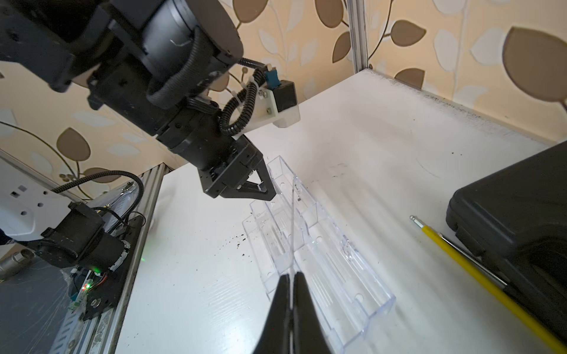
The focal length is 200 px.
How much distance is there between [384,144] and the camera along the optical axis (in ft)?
1.259

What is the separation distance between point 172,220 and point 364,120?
490 millimetres

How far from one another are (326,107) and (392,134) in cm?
20.2

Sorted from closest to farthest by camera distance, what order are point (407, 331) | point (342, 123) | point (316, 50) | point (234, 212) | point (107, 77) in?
point (107, 77) < point (407, 331) < point (234, 212) < point (342, 123) < point (316, 50)

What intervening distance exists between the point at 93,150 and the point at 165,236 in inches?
15.95

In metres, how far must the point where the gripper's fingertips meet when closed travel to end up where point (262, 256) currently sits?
0.242

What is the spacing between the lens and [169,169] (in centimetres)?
69.2

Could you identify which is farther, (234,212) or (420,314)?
(234,212)

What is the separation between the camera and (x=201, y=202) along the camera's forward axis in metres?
0.464

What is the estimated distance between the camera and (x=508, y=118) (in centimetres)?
33.8

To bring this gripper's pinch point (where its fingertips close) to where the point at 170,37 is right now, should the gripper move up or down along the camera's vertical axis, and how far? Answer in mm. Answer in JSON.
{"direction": "up", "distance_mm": 138}

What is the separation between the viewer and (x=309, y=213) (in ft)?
1.123

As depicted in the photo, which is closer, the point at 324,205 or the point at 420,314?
the point at 420,314

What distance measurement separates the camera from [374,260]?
262 mm

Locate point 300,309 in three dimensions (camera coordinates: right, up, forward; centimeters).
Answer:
(0.5, -4.6, 7.2)

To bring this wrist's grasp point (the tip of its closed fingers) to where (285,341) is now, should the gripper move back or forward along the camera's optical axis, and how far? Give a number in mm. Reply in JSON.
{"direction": "back", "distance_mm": 34}

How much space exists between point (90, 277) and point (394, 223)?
0.585m

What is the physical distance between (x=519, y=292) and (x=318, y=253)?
0.203 m

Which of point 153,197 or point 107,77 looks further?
point 153,197

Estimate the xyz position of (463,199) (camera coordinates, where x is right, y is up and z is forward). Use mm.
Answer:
(191, -27, 216)

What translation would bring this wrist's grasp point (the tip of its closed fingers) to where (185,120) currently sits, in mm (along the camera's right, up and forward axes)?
(-100, 99, 98)

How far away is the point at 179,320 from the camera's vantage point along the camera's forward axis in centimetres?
30.2

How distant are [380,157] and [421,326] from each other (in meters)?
0.240

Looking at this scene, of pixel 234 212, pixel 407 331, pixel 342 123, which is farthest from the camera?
pixel 342 123

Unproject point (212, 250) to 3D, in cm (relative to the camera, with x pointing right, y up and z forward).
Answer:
(-13.8, -13.2, 36.3)

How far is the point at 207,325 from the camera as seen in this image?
0.925ft

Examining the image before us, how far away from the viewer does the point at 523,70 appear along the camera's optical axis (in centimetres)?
29.6
